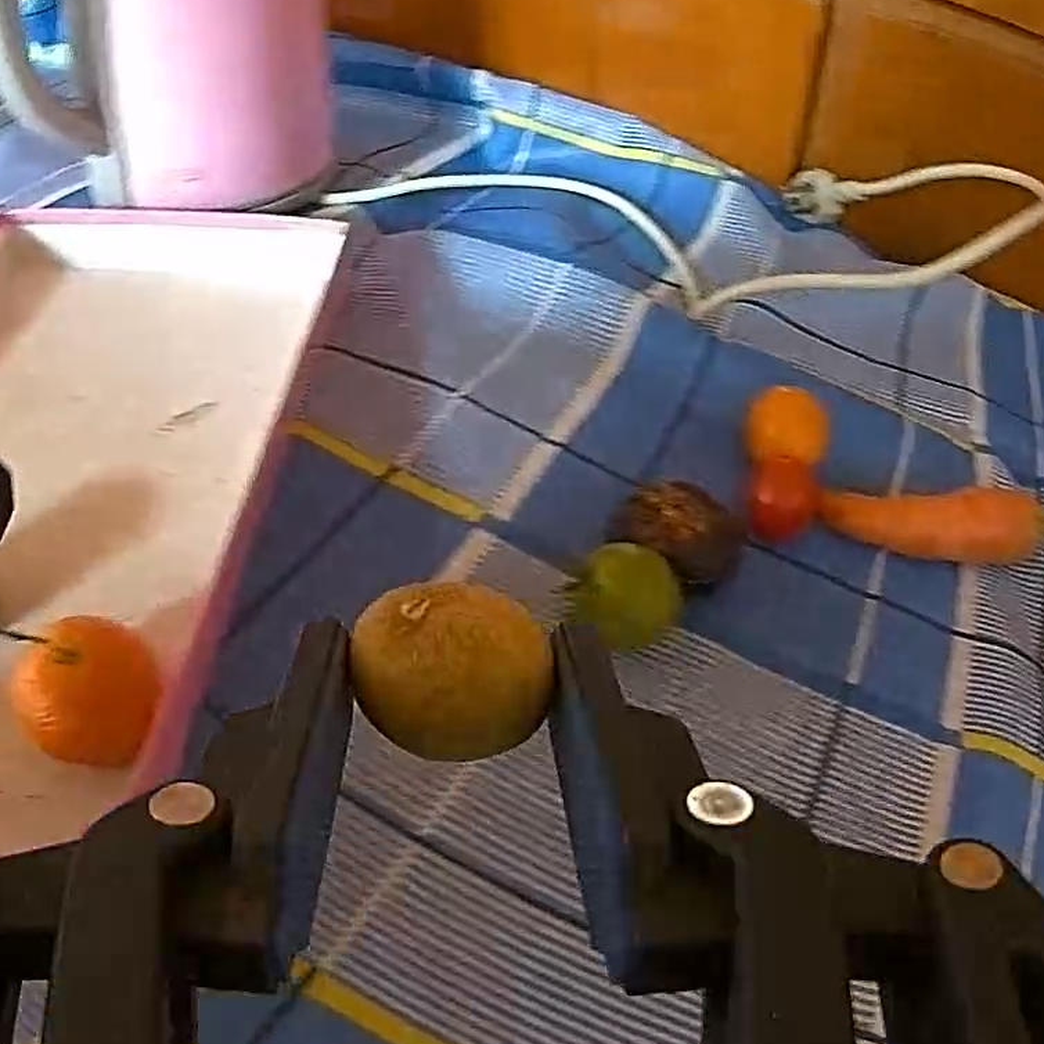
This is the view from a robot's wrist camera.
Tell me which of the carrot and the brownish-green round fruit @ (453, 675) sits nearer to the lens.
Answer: brownish-green round fruit
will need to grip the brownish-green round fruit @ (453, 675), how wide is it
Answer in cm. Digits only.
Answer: 2.7
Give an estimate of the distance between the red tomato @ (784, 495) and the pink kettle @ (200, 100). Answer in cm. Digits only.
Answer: 31.2
